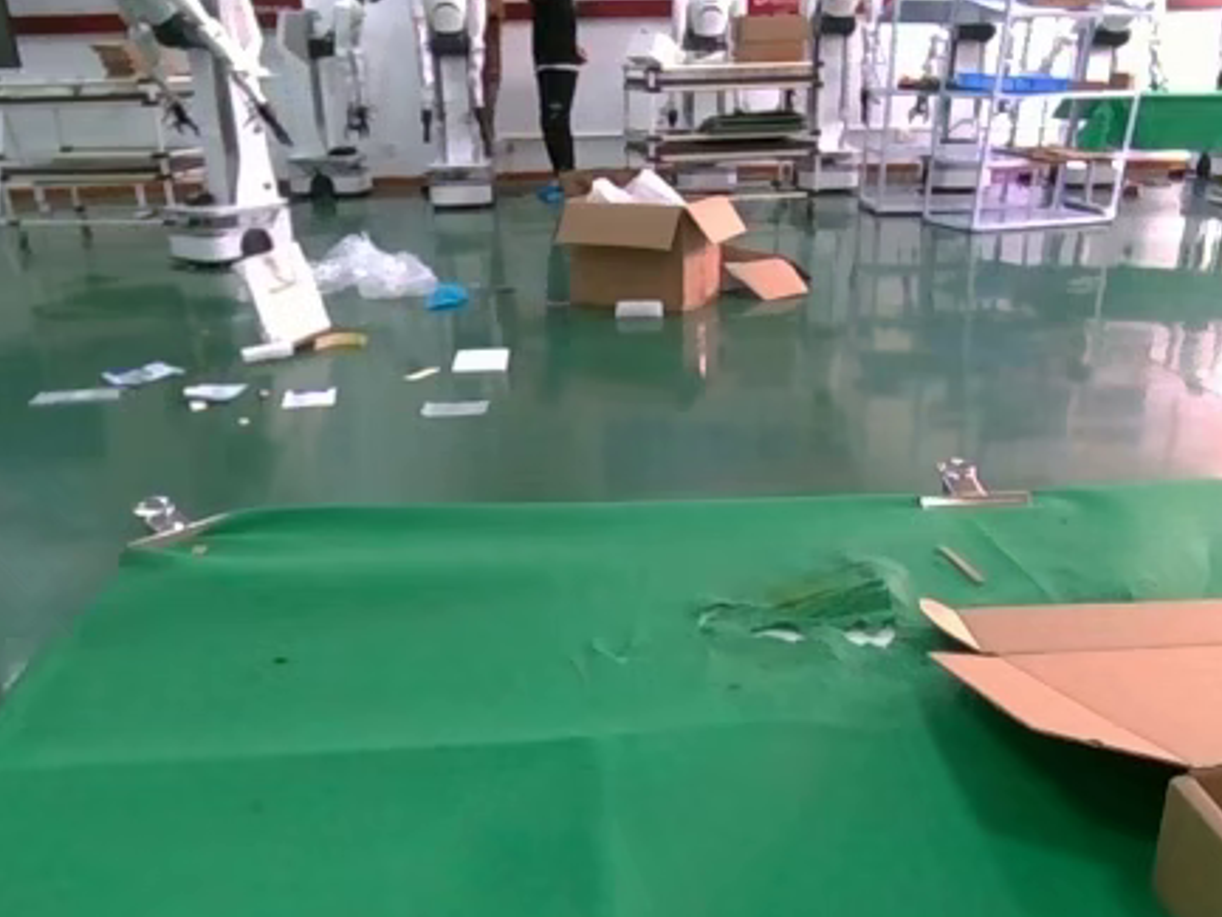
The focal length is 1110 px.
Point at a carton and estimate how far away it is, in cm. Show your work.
Pixel: (769, 35)
Edges: (737, 39), (811, 39)
Span in pixels = 811 - 737 = 74 px
True span ≈ 32.0 cm
Depth = focal length × true span / span in pixels = 1110 × 32.0 / 74 = 480.0 cm
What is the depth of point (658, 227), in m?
3.68
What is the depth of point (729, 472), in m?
2.62
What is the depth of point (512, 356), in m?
3.39
